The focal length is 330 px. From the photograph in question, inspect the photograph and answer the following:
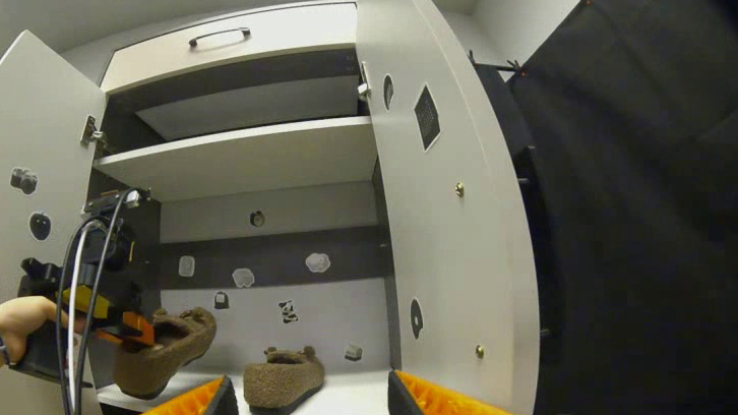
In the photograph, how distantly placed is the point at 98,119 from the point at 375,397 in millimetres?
712

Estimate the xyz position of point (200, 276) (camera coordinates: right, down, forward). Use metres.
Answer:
(-0.358, 0.168, 0.617)

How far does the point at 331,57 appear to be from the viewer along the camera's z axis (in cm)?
51.1

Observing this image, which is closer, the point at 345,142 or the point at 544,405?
the point at 345,142

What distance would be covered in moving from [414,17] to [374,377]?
23.17 inches

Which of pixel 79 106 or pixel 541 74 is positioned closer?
pixel 79 106

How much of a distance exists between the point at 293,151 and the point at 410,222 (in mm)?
306

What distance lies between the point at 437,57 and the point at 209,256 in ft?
2.09

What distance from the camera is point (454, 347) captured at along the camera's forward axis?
190 millimetres

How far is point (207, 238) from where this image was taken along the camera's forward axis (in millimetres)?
644

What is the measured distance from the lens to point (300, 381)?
14.88 inches

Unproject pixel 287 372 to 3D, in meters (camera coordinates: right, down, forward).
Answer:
(-0.097, 0.243, 0.360)

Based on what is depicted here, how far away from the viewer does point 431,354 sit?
0.24 meters

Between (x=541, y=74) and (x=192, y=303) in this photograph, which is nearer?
(x=192, y=303)

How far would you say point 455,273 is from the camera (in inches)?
7.66

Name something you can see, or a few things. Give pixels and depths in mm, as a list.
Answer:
- white shelf (354,405): 374 mm
- open cabinet (251,157): 522 mm

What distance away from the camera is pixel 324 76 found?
0.57 m

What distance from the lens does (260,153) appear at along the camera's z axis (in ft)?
1.69
